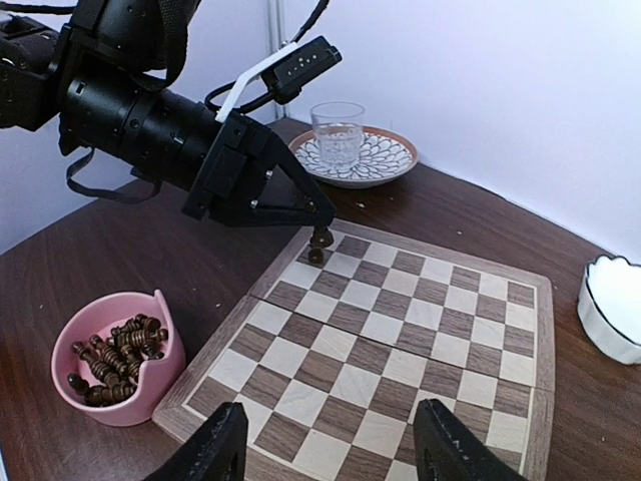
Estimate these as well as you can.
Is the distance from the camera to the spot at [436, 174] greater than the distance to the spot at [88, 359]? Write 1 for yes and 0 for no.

1

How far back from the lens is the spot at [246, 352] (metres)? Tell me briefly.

Looks like 0.261m.

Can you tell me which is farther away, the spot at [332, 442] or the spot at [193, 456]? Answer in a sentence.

That's the spot at [332, 442].

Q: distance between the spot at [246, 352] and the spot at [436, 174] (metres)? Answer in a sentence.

My estimate is 0.419m.

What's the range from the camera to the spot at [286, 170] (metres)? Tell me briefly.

Looks like 0.217m.

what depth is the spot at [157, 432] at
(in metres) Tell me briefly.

0.223m from the camera.

